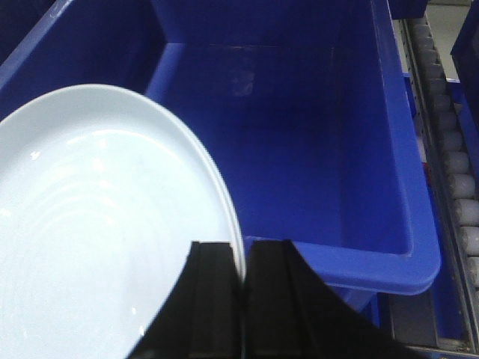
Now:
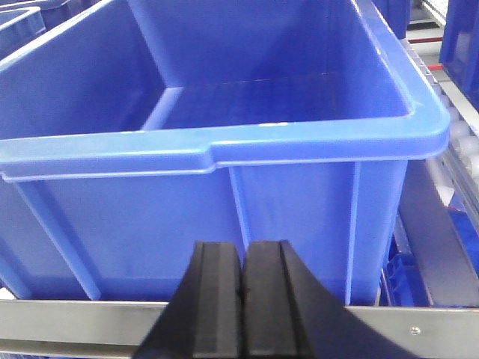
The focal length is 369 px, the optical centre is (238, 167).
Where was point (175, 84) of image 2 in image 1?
[177, 40]
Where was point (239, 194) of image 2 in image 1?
hidden
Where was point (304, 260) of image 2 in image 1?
hidden
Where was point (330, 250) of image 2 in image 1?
hidden
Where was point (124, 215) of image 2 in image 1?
hidden
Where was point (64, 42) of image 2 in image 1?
[68, 26]
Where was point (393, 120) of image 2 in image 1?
[393, 258]
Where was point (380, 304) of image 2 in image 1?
hidden
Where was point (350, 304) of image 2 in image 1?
hidden
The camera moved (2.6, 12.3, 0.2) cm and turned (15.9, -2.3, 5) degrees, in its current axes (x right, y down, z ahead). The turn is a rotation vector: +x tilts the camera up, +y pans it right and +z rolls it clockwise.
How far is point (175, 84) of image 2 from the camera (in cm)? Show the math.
Match in image 1: (177, 40)
Lens distortion: small
With the camera's turn undone = (177, 40) rotated by (-15.9, 2.3, -5) degrees = (189, 152)
Shift in y = 152 - 84 = 68 px
Pixels from centre = 152 - 167 = -15 px
Depth = (focal length * move down - pixels from centre * move ahead) / shift = (369 * 12.3 - (-15) * 0.2) / 68 = (4538.7 - (-3)) / 68 = 4541.7 / 68 = 66.8 cm
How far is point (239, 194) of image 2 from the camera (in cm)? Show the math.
Match in image 1: hidden, so can't triangulate
Depth by eye: about 21.4 cm
